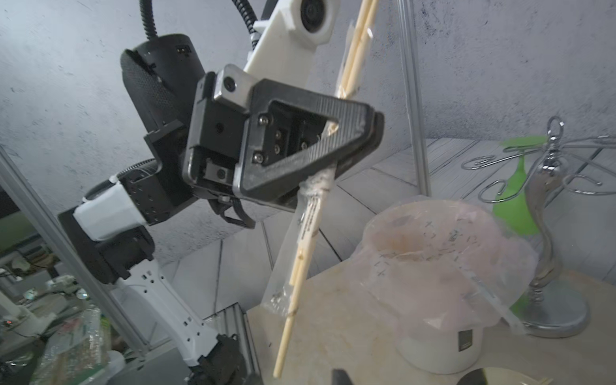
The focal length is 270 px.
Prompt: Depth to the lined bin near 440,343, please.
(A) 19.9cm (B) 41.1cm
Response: B

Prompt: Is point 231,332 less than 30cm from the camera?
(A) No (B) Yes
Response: A

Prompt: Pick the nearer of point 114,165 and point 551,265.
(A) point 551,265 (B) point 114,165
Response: A

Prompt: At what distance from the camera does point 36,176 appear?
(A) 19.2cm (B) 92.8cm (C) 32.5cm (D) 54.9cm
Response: D

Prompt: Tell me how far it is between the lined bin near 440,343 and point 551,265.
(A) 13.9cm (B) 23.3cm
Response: B

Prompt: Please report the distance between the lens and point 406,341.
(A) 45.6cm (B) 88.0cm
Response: A

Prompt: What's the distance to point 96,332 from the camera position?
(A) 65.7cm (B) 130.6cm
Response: A

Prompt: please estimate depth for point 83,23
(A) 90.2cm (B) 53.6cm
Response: B

